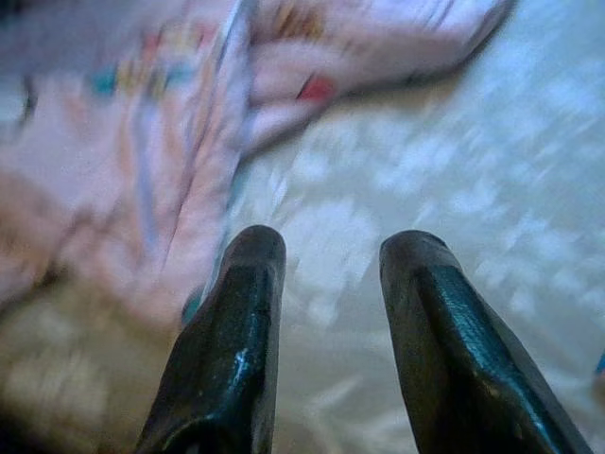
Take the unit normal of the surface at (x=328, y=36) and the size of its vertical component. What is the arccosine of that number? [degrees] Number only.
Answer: 40
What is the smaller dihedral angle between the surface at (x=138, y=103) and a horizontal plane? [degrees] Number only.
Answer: 15
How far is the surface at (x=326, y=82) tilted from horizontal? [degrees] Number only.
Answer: 61
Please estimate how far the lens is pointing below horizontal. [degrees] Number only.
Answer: 57
